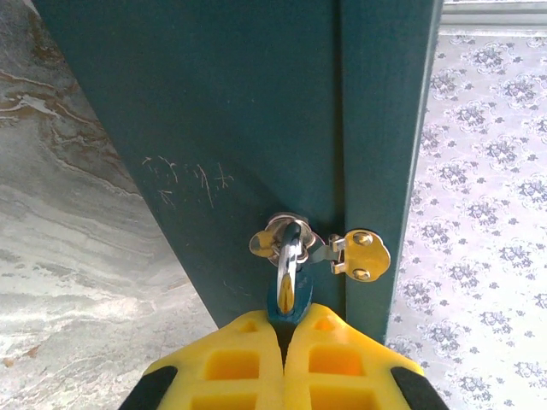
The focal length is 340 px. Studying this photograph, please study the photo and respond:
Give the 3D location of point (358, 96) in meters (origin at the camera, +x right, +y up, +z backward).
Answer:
(0.015, 0.020, -0.061)

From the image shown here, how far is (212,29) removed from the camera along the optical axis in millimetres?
62

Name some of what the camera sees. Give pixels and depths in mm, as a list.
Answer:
- brass clasp plate (363, 254): 90 mm
- padlock (272, 240): 92 mm

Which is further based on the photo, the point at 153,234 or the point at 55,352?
the point at 153,234

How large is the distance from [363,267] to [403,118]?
0.151 ft

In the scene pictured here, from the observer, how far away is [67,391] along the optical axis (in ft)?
0.47

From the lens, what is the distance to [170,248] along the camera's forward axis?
6.85 inches

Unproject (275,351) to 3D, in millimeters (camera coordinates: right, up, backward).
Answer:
(0, -30, -68)

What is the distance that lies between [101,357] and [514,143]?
2.274 ft

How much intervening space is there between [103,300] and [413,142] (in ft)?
0.47

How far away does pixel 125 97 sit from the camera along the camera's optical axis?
0.08 m

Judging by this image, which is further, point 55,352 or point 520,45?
point 520,45

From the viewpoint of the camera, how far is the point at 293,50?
0.06 m

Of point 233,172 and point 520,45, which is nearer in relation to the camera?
point 233,172

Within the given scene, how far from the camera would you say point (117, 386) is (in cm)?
16.7

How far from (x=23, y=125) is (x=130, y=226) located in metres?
0.06

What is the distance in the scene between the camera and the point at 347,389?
57 millimetres

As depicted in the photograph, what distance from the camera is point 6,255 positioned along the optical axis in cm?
10.9
